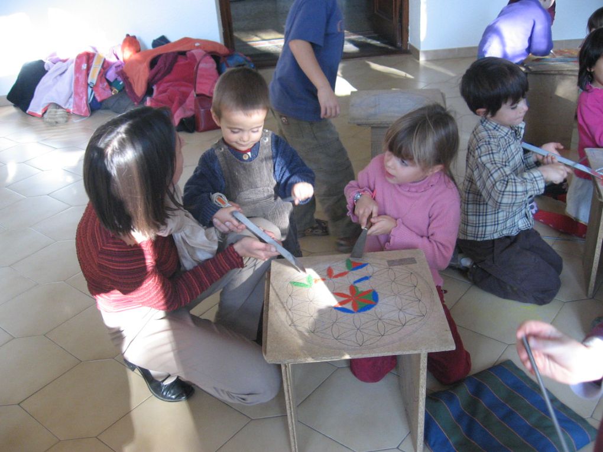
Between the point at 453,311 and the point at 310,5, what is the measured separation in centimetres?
107

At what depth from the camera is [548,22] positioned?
2.69 metres

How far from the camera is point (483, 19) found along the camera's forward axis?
4.13m

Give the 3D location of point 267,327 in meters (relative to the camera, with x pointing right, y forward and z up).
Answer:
(-0.07, 1.16, -0.21)

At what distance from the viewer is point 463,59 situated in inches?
166

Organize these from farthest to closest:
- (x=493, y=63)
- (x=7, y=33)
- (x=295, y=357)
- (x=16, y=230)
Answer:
1. (x=7, y=33)
2. (x=16, y=230)
3. (x=493, y=63)
4. (x=295, y=357)

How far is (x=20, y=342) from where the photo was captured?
178 cm

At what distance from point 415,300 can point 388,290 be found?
0.23ft

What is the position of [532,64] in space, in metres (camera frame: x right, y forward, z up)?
(1.09, 2.62, 0.76)

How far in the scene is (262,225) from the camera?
148 centimetres

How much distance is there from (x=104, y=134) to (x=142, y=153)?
0.27 feet

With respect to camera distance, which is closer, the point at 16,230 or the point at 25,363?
the point at 25,363

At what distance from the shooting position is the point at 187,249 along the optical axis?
4.52 feet

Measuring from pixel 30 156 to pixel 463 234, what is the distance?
2578mm

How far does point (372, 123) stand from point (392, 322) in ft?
3.90

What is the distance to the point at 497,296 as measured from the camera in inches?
71.1

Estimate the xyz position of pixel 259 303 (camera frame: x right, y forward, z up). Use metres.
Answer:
(-0.12, 1.58, -0.22)

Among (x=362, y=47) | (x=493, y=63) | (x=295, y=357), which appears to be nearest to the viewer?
(x=295, y=357)

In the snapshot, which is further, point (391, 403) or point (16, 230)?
point (16, 230)

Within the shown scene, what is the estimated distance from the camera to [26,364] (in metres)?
1.70

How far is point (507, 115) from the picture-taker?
161 centimetres

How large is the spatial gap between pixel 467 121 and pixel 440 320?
7.25ft

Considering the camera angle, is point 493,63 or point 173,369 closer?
point 173,369
